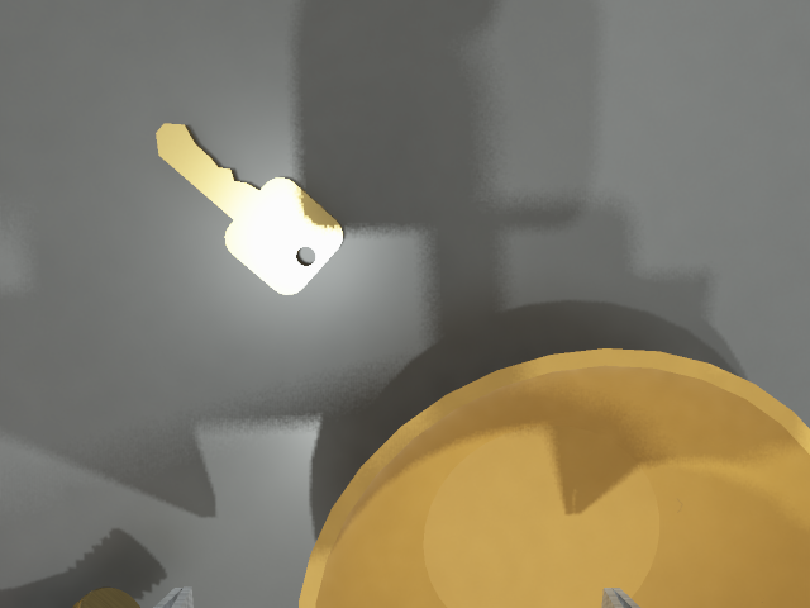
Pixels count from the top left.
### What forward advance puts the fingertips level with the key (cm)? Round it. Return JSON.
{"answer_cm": 2}

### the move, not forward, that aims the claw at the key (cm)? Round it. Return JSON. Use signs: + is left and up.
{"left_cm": 3, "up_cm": 7}

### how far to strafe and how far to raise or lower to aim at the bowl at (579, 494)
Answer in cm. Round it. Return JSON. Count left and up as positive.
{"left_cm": -4, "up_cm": 1}

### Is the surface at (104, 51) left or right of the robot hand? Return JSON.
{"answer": "left"}

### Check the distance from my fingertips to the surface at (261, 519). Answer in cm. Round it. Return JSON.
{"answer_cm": 4}

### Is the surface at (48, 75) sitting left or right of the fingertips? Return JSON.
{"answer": "left"}

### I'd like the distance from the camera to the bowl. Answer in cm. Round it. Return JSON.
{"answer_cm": 13}

